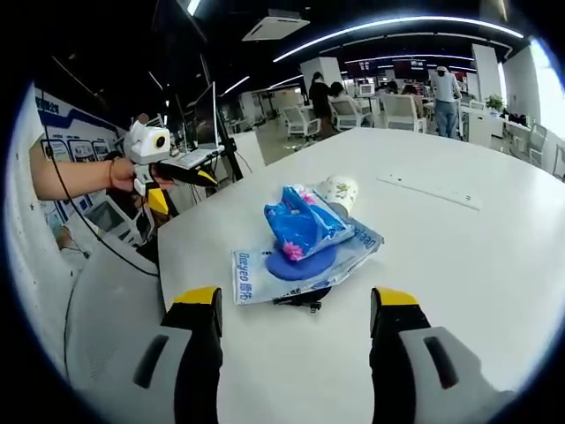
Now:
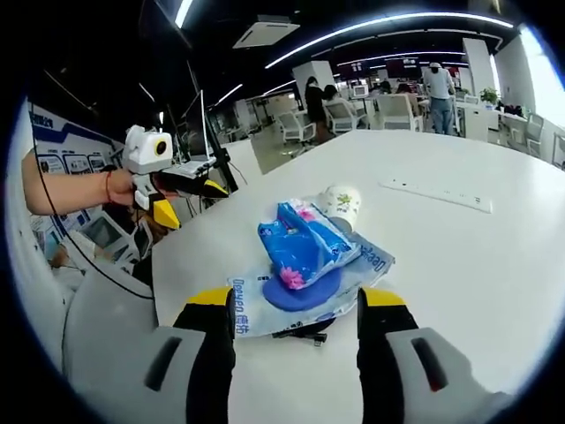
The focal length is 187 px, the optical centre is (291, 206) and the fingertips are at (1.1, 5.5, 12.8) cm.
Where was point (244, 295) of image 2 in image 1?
[248, 267]
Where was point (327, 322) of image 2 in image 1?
[323, 291]
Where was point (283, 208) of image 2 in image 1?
[288, 191]
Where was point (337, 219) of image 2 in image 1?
[335, 204]
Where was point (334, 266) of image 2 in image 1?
[331, 243]
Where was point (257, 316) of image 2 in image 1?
[260, 285]
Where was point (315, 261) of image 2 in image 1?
[314, 238]
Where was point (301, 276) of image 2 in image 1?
[301, 249]
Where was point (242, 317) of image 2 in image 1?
[246, 285]
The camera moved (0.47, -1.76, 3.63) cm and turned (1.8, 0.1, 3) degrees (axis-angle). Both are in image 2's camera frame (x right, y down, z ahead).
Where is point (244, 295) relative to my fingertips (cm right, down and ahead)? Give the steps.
In image 1: (248, 267)
Lens distortion: too large to triangulate
Estimated depth ≈ 22.5 cm
Right of the camera ≈ -6.3 cm
Down from the camera ≈ 12.0 cm
From the fingertips = (right, down, depth) − fingertips = (-6.3, 12.0, 22.5) − (1.1, 5.5, 12.8) = (-7.4, 6.5, 9.7) cm
Between the fingers? no
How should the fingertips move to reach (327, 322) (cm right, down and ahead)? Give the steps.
In image 1: (323, 291)
Lens distortion: too large to triangulate
Estimated depth ≈ 18.5 cm
Right of the camera ≈ 4.2 cm
Down from the camera ≈ 13.7 cm
From the fingertips = (right, down, depth) − fingertips = (4.2, 13.7, 18.5) − (1.1, 5.5, 12.8) = (3.1, 8.2, 5.7) cm
Between the fingers? no
